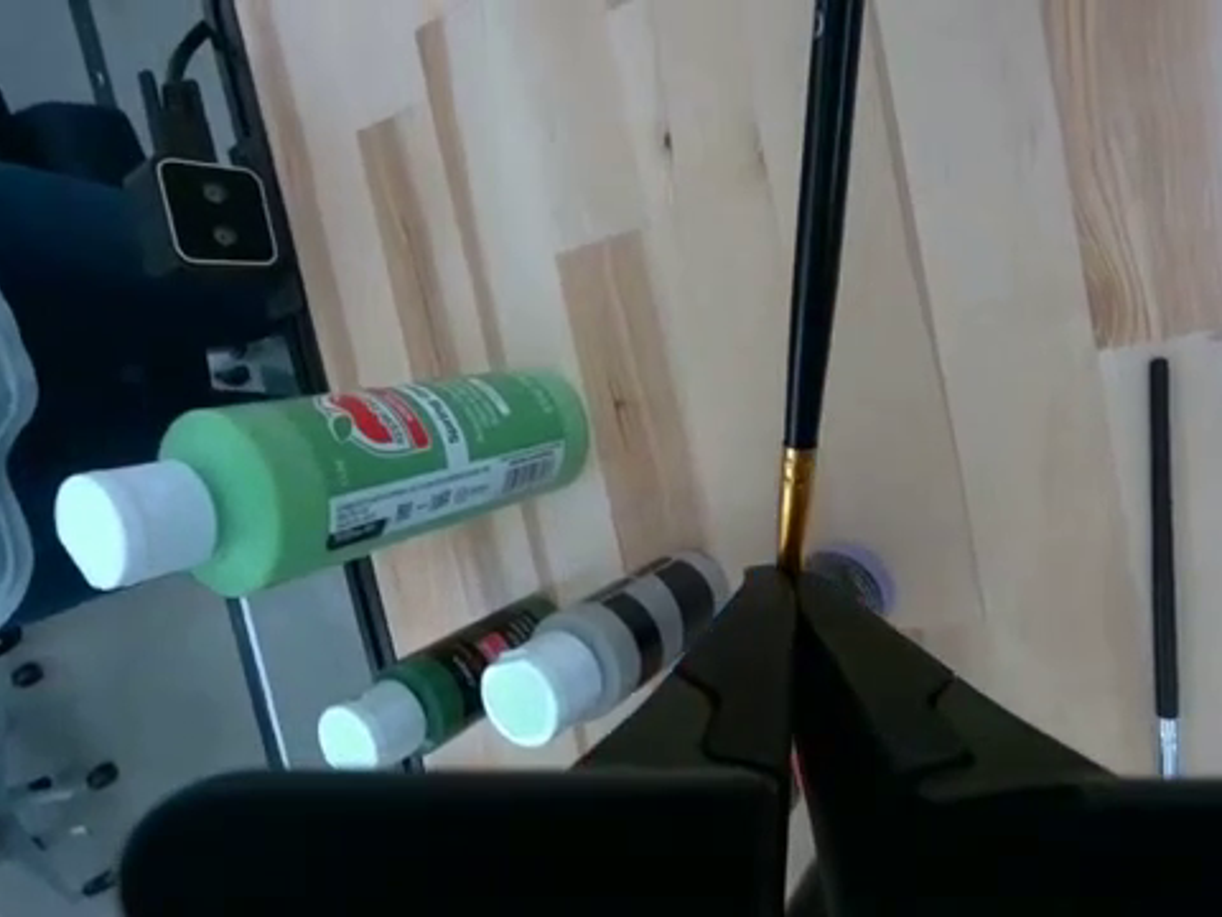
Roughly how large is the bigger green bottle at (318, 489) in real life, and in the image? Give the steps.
Actual span ≈ 16.2 cm
Edges: (56, 523), (584, 456)
Apparent span = √((584 − 56)² + (523 − 456)²) = 532 px
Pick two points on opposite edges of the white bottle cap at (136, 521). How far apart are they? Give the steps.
Actual span ≈ 2.6 cm
Edges: (127, 466), (146, 579)
Apparent span = √((146 − 127)² + (579 − 466)²) = 115 px
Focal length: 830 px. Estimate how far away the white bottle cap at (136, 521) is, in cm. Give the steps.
Distance from the camera = focal length × actual span ÷ apparent span = 830 × 2.6 ÷ 115 = 18.8 cm
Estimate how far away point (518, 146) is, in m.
0.311
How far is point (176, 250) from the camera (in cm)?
33.1
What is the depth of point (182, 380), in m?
0.896
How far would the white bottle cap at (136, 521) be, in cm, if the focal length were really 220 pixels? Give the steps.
Distance from the camera = focal length × actual span ÷ apparent span = 220 × 2.6 ÷ 115 = 5.0 cm
